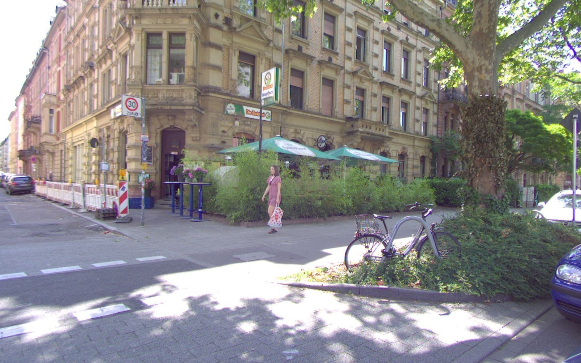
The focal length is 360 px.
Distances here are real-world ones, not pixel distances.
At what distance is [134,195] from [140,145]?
86.8 inches

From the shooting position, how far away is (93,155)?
22.6 m

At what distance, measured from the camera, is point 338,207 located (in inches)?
526

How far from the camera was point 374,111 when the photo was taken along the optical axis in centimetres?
2434

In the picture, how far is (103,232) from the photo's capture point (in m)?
10.0

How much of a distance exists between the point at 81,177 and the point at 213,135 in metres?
15.8

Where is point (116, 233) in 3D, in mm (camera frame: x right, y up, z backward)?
(-4625, -1334, -9474)

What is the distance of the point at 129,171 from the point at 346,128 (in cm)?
1267

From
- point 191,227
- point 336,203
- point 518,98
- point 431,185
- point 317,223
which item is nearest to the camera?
point 191,227

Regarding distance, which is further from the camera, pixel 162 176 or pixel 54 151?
pixel 54 151

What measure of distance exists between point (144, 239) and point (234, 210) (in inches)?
131

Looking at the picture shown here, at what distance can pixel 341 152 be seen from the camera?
52.9 ft

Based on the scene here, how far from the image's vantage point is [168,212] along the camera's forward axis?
13.8 metres

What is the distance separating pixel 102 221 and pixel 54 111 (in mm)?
29402

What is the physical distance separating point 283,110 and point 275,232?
1060 cm

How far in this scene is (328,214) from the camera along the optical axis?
12.8 metres

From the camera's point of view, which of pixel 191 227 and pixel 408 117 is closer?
pixel 191 227

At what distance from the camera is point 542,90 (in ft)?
151

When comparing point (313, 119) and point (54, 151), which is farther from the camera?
point (54, 151)

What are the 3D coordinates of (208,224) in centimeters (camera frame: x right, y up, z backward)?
(-245, -124, -1069)

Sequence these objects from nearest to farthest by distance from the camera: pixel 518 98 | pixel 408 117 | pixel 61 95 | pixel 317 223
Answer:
1. pixel 317 223
2. pixel 408 117
3. pixel 61 95
4. pixel 518 98

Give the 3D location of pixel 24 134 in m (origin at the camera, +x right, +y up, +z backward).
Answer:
(-42.62, 7.22, -56.81)

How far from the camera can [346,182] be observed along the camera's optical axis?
12.2 metres
